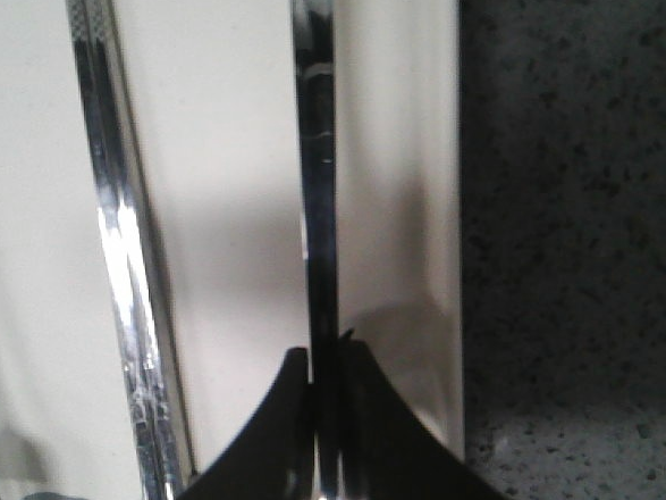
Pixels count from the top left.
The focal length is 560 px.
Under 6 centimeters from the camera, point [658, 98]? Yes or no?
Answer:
no
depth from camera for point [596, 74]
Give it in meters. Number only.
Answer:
0.106
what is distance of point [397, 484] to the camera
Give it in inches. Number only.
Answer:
2.7
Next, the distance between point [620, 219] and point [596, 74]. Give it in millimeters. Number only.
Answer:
29
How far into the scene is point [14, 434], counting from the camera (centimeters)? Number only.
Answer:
15.8
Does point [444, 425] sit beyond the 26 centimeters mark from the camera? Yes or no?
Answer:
no
